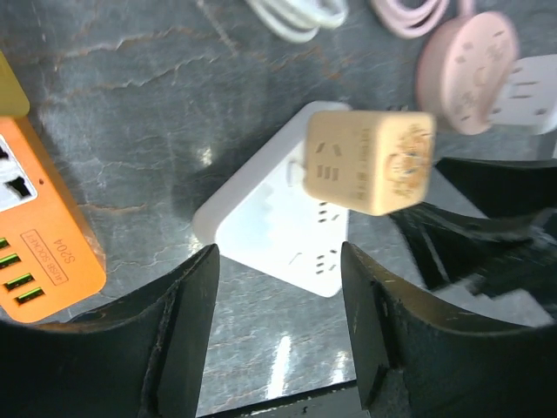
Q: A tool is carried from the orange power strip straight over to the beige cube adapter. Does it head right or left in the picture?
A: right
B: left
A: A: right
Q: If the arm must stay on the far side of the orange power strip from the beige cube adapter, which side of the orange power strip should it be on, right or left?
A: left
B: right
A: A: left
Q: If you rotated this photo by 180 degrees, would the orange power strip be the lower of the two, compared with the beige cube adapter?
A: no
B: yes
A: A: no
